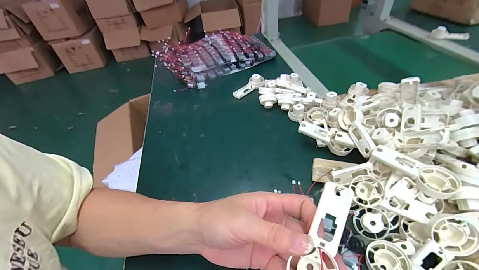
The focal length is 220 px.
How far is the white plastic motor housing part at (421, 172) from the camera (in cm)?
28.6
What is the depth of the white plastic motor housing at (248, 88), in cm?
56.6
